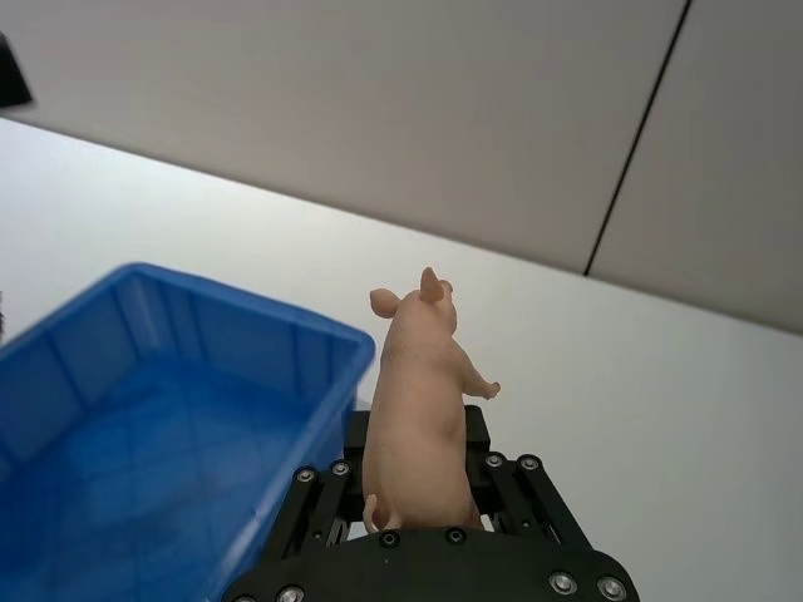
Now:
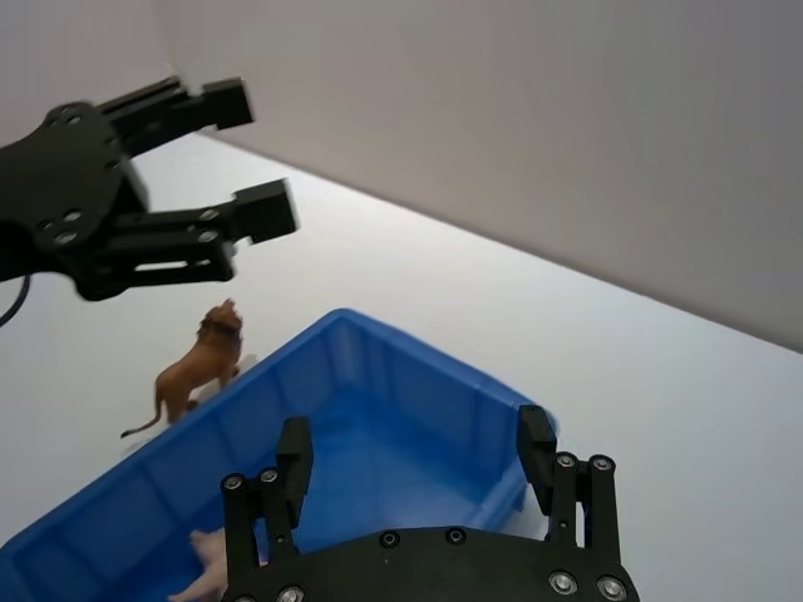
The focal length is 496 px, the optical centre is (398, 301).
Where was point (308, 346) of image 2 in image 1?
[93, 308]
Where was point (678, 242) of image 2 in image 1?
[465, 186]
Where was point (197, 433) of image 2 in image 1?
out of view
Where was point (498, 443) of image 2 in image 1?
[320, 376]
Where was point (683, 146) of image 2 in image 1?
[459, 94]
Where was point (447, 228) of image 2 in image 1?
[250, 192]
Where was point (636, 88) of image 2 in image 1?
[414, 39]
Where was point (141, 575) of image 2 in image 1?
out of view
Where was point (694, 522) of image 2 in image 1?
[500, 416]
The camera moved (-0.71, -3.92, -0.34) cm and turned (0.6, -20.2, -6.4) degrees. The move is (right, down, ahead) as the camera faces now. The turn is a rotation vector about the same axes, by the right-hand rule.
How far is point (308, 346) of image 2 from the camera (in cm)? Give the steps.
Match in image 1: (93, 308)
Lens distortion: small
Corrected for the turn = (93, 308) rotated by (-0.6, 20.2, 6.4) degrees = (298, 291)
Shift in y = 291 - 346 = -55 px
Pixels from centre = 291 - 301 = -10 px
Depth = (focal length × move down - pixels from centre × move ahead) / shift = (496 × (-3.92) - (-10) × (-0.34)) / (-55) = (-1944.32 - 3.4) / (-55) = -1947.72 / (-55) = 35.4 cm
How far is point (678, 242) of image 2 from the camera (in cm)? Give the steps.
Match in image 1: (465, 186)
Lens distortion: small
Corrected for the turn = (465, 186) rotated by (-0.6, 20.2, 6.4) degrees = (674, 197)
Shift in y = 197 - 242 = -45 px
Pixels from centre = 197 - 301 = -104 px
Depth = (focal length × move down - pixels from centre × move ahead) / shift = (496 × (-3.92) - (-104) × (-0.34)) / (-45) = (-1944.32 - 35.36) / (-45) = -1979.68 / (-45) = 44.0 cm
